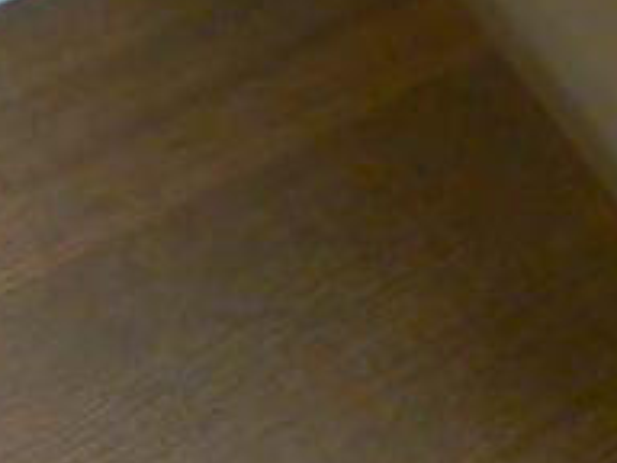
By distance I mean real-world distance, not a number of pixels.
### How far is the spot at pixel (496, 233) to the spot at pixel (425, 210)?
Close to 0.038 meters.

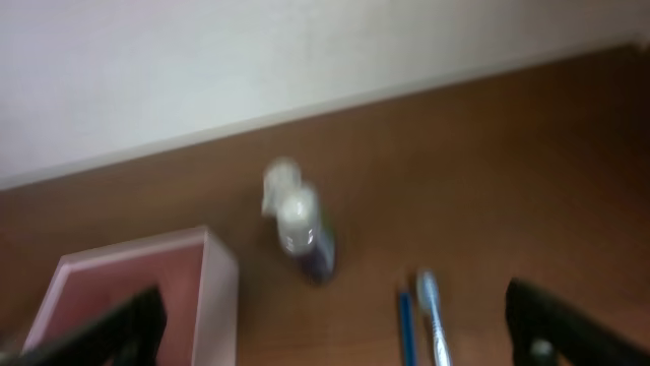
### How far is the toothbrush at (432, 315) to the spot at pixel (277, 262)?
Close to 0.201 meters.

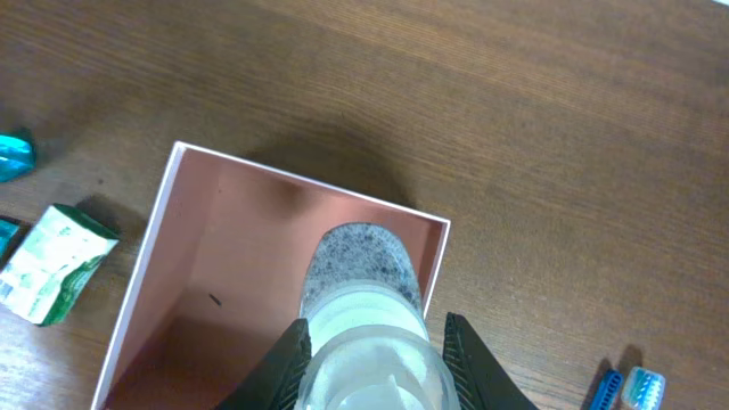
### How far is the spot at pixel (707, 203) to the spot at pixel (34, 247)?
Close to 0.602 meters.

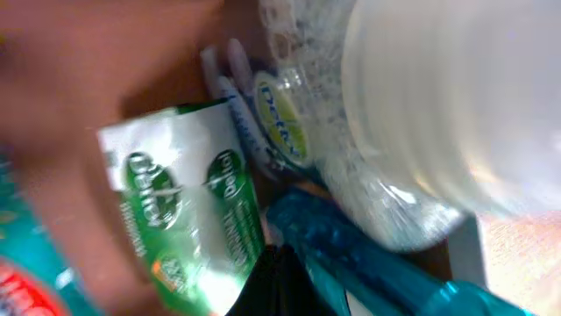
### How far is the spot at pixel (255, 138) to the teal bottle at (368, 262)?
Close to 0.057 meters.

